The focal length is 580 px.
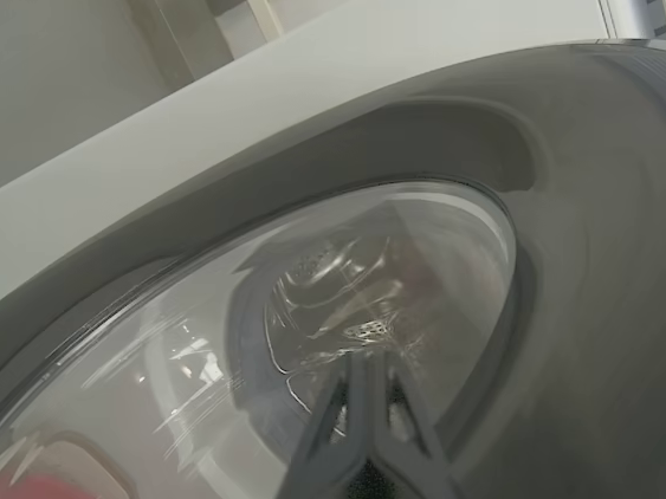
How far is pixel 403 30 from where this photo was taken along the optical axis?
398mm

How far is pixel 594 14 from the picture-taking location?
0.374m

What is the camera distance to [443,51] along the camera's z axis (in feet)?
1.308

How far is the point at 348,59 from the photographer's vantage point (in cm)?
41.2

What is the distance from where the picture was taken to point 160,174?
1.560 feet

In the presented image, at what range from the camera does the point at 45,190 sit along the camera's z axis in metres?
0.507

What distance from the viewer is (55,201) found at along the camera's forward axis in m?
0.507

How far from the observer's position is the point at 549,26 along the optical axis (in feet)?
1.245

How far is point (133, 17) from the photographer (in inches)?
44.29
